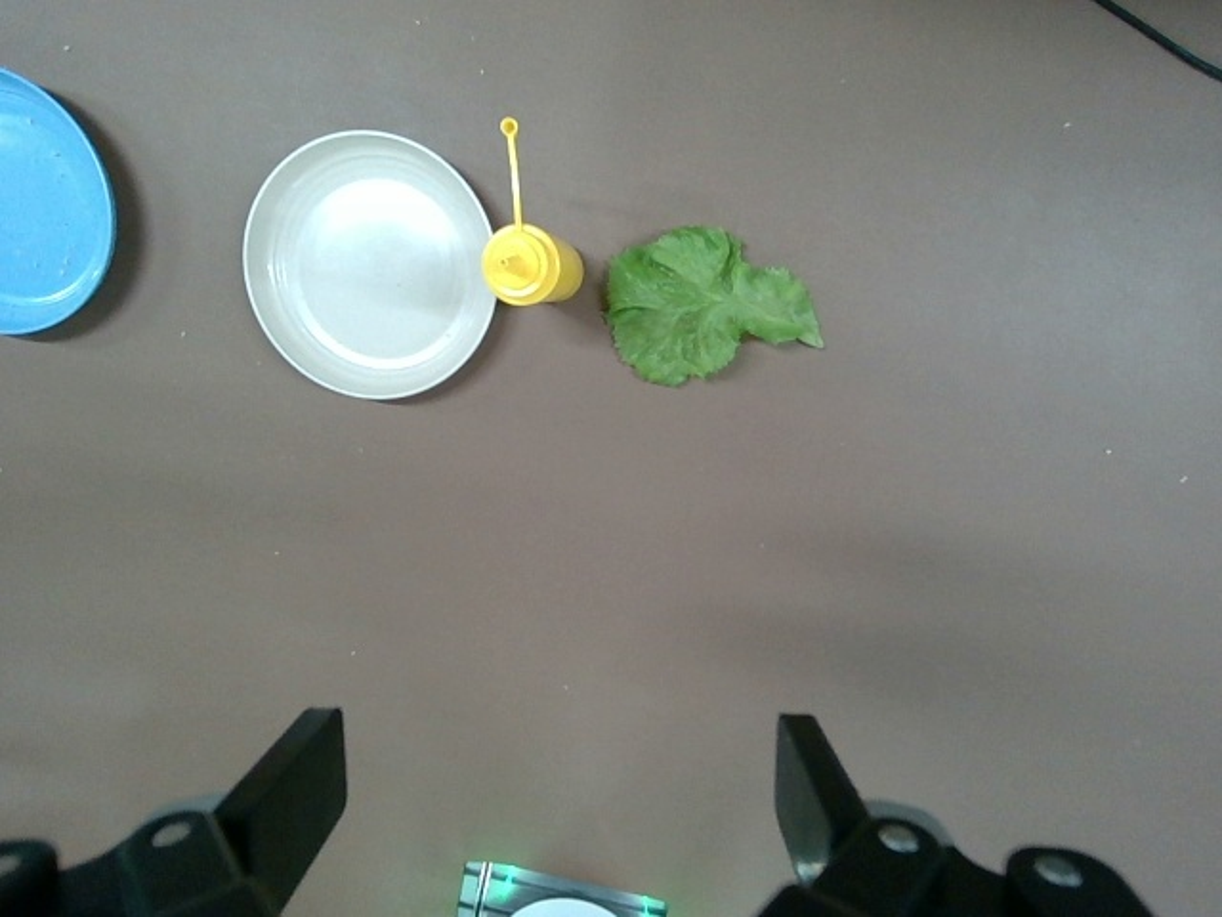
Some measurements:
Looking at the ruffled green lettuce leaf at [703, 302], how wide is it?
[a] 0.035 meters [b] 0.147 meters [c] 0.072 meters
[b]
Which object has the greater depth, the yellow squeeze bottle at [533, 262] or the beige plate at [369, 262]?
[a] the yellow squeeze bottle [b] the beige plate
[b]
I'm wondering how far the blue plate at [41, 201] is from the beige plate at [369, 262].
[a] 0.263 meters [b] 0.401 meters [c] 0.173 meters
[a]
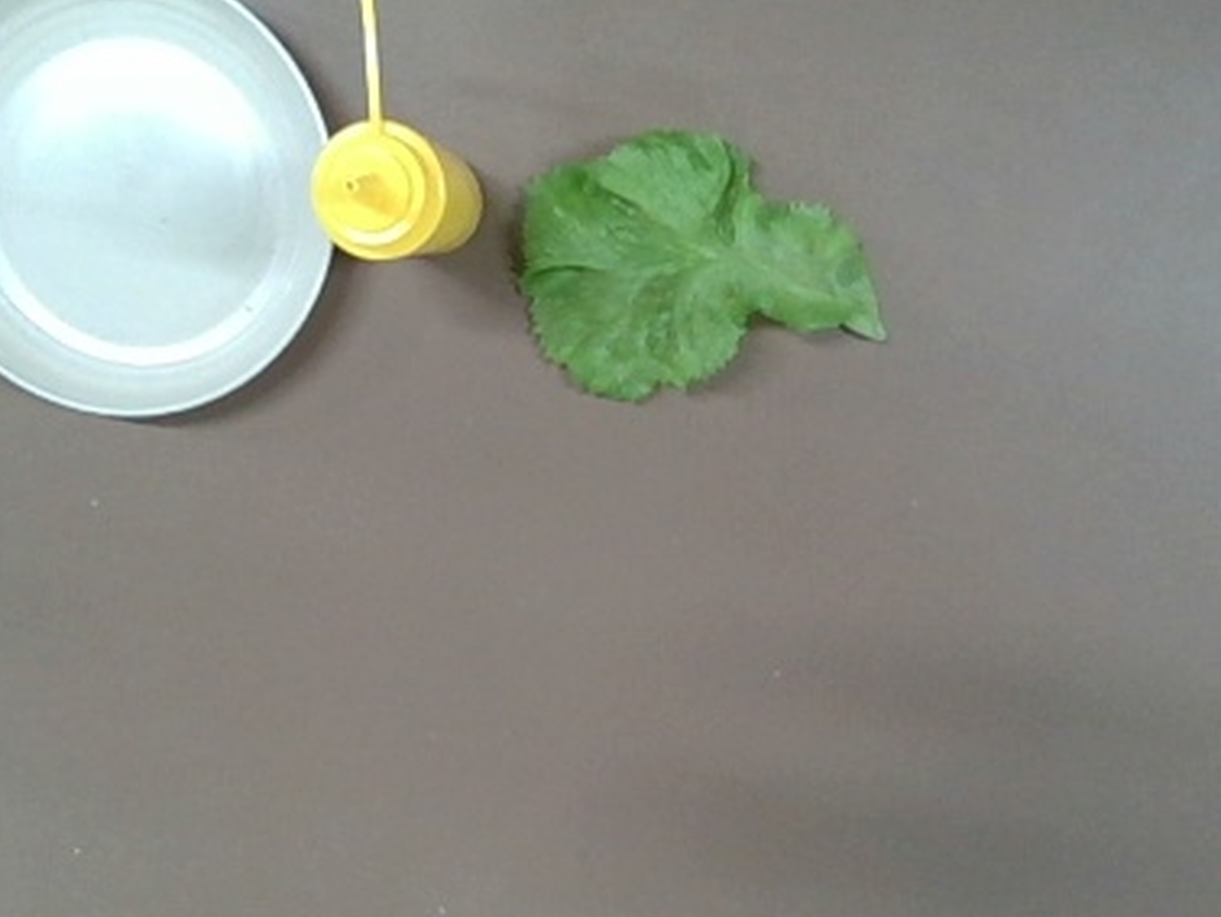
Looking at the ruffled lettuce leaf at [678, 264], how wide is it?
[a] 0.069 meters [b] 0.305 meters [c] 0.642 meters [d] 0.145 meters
[d]
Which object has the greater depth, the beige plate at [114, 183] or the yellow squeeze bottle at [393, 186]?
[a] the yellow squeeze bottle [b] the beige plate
[b]
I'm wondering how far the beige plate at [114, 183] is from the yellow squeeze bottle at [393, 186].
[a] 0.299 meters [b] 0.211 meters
[b]
